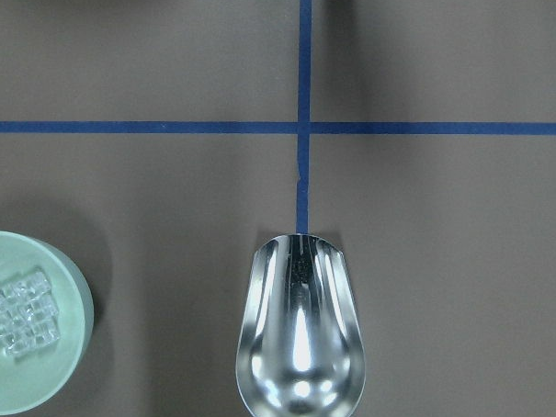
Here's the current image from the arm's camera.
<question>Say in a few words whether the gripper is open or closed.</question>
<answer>Can't tell, no gripper fingers visible</answer>
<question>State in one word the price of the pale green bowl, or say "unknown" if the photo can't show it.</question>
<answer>Unknown</answer>
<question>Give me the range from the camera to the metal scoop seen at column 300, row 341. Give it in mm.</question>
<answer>334 mm</answer>
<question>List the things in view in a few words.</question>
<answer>Metal scoop, pale green bowl with clear pieces, blue lines, grey surface</answer>
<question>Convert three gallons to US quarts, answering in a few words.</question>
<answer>12 US quarts</answer>
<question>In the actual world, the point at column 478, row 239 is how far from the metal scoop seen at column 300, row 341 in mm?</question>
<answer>168 mm</answer>
